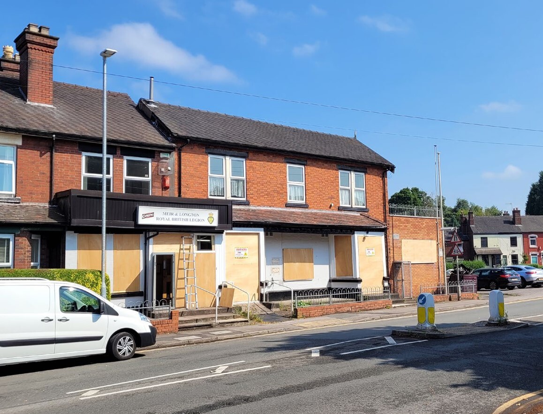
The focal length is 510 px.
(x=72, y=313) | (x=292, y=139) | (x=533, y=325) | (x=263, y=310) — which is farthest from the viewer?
(x=292, y=139)

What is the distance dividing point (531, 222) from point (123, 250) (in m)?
64.6

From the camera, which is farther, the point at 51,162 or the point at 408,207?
the point at 408,207

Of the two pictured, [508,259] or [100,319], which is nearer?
[100,319]

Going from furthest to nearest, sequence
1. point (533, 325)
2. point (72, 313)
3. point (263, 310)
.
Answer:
point (263, 310) → point (533, 325) → point (72, 313)

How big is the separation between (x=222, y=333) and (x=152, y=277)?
11.4ft

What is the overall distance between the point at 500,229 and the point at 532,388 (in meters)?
63.0

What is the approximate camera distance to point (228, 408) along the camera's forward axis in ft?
22.1

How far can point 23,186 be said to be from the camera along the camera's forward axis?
1573 centimetres

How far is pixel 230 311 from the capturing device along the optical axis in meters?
17.8

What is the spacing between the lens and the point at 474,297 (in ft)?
81.4

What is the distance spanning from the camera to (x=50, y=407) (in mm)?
7098

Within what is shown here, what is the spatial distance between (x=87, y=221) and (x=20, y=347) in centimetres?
606

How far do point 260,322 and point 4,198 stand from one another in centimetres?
883

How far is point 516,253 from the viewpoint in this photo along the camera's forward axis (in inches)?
2552

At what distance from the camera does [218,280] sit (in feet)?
61.1

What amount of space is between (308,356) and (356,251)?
12.6m

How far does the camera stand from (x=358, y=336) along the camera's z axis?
13.3m

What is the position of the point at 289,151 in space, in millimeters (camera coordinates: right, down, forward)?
(756, -2398, 21891)

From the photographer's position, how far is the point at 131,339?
444 inches

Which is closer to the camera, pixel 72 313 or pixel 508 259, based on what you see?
pixel 72 313

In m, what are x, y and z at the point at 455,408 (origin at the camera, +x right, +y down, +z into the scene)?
(2.39, 2.62, 6.62)

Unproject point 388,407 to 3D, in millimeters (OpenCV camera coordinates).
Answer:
(1534, 2626, 6680)
